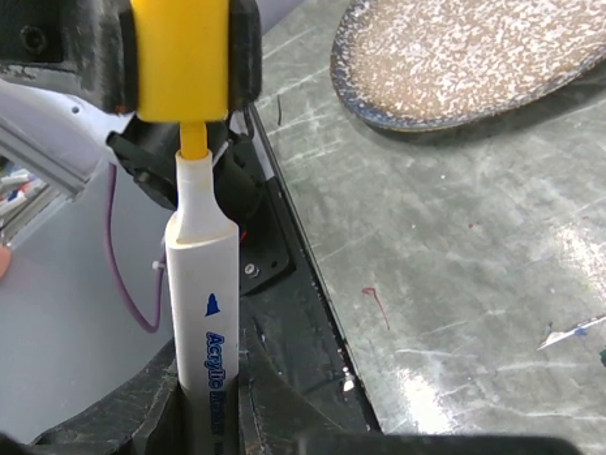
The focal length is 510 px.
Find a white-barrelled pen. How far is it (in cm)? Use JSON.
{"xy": [203, 347], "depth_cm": 10.2}
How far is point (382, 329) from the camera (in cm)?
36.4
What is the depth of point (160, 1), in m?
0.07
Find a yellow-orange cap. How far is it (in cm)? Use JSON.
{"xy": [180, 41], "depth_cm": 6.7}
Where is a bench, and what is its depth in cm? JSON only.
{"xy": [458, 230], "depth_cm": 36.0}
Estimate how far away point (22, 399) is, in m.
0.62
